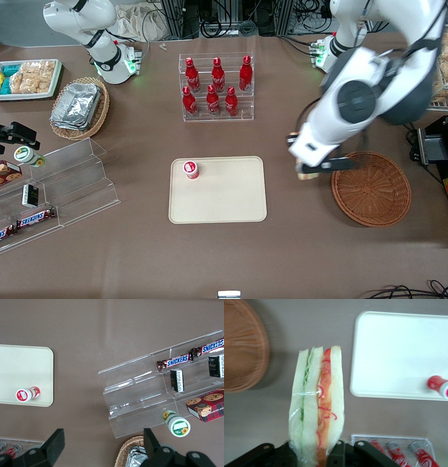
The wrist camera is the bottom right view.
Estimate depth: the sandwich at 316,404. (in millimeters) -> 111 mm
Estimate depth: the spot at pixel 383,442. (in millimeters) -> 542 mm
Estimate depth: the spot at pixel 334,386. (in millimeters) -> 120 mm
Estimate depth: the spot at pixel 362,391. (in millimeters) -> 468 mm
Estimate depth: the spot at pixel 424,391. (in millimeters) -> 466 mm
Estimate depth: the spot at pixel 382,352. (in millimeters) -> 422 mm
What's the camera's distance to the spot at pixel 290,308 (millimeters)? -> 388 mm
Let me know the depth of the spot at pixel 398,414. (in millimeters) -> 502 mm
